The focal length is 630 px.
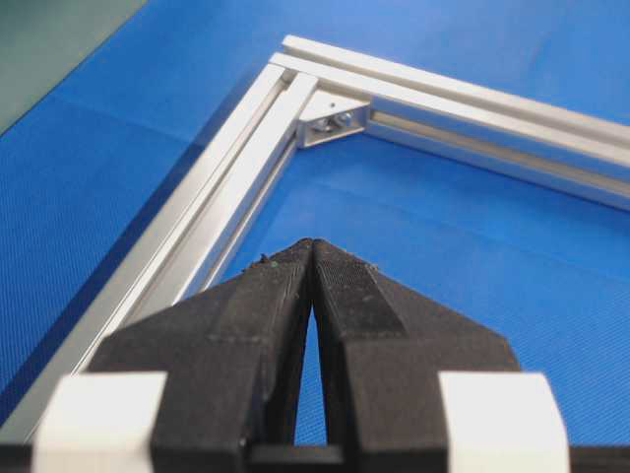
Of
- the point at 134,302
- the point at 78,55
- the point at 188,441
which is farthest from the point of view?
the point at 78,55

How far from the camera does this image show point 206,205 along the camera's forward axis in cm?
24.8

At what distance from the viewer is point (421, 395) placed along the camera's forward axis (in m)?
0.066

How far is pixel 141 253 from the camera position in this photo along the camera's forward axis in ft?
0.730

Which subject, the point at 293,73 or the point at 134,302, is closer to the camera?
the point at 134,302

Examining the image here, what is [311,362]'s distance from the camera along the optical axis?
8.60 inches

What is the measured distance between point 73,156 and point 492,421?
0.850 ft

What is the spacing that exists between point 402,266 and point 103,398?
195 mm

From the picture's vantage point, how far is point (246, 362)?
2.79 inches

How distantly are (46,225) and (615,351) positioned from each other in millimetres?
227

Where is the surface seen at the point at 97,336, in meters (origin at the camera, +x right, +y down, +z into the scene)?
(-0.066, 0.033, 0.200)

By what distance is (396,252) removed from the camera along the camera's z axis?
255mm

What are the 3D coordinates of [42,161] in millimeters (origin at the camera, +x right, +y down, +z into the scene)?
(-117, -32, 281)

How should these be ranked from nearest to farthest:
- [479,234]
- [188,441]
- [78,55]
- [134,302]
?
[188,441] < [134,302] < [479,234] < [78,55]

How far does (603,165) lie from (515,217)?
0.144 ft

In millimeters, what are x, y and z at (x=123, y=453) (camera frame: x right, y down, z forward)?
(-18, 22, 61)

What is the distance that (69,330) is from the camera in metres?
0.225

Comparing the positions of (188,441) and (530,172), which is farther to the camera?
(530,172)

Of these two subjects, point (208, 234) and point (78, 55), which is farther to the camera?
point (78, 55)

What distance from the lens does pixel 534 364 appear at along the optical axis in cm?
22.5

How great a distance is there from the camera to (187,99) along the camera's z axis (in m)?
0.315
